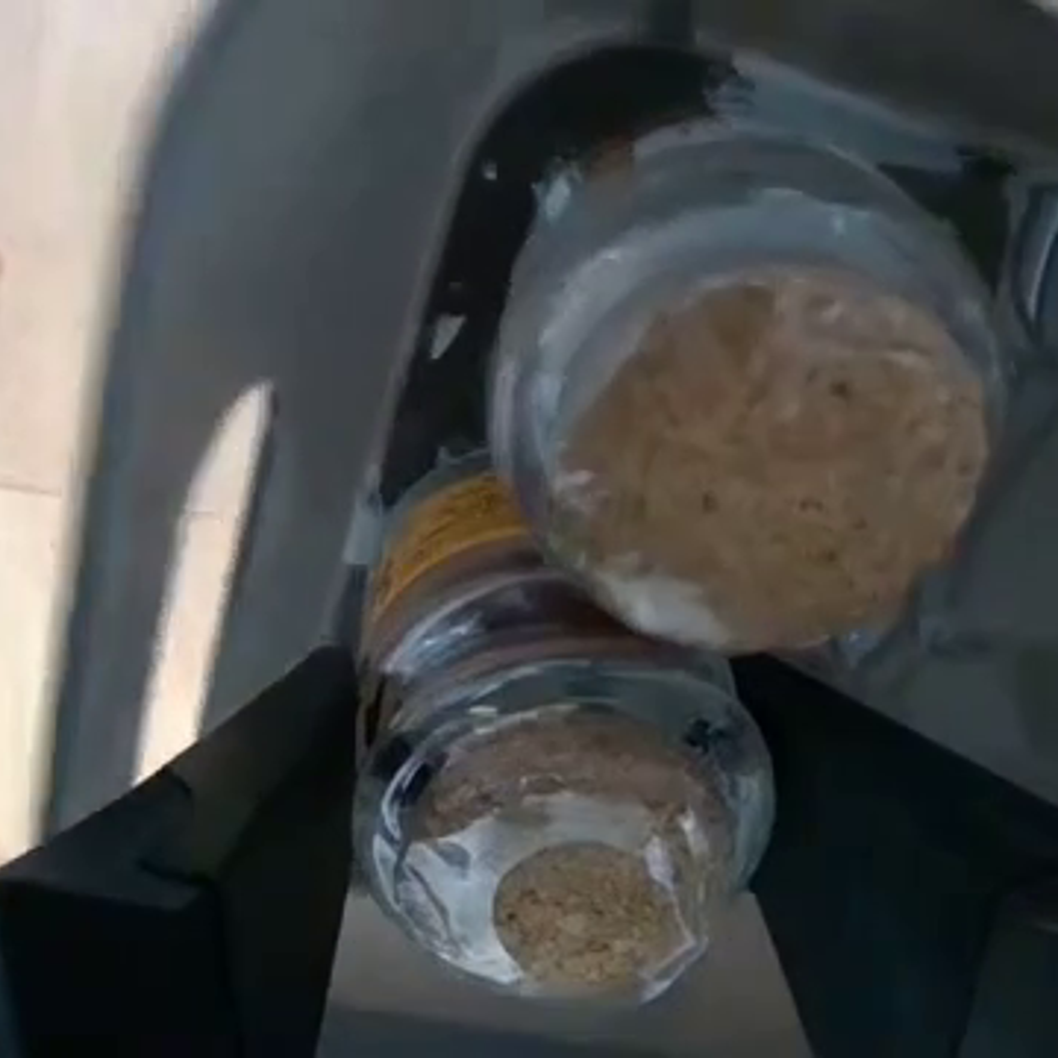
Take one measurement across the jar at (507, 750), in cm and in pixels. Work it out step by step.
True size ≈ 4.3 cm
Endpoints: (366, 628), (709, 924)
Apparent size = sqrt((709 - 366)^2 + (924 - 628)^2) = 453 px
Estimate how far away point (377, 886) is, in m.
0.09
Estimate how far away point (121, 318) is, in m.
0.13
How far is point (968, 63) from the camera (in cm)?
10.9
